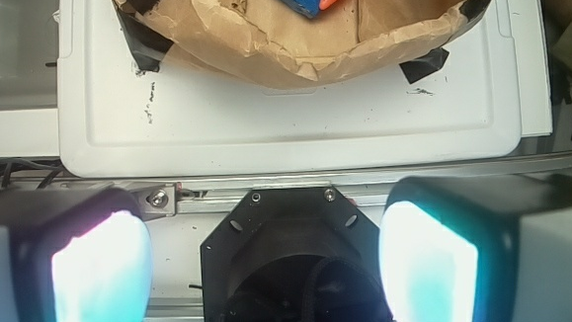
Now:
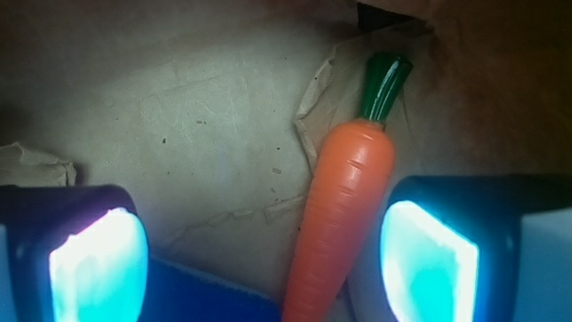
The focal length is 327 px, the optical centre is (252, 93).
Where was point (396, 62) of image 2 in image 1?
out of view
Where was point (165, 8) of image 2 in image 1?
out of view
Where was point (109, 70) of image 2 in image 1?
out of view
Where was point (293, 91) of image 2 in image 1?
out of view
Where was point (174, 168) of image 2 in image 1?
out of view
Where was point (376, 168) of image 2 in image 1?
out of view
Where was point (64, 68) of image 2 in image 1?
out of view
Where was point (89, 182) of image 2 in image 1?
out of view
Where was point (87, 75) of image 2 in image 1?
out of view
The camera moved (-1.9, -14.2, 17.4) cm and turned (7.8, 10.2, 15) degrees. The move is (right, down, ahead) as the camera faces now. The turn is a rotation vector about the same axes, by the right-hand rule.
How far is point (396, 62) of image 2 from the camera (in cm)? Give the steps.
Match in image 1: out of view, so can't triangulate
Depth by eye: about 13.9 cm
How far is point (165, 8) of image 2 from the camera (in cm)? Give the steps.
Match in image 1: out of view, so can't triangulate
Depth by eye: about 14.4 cm
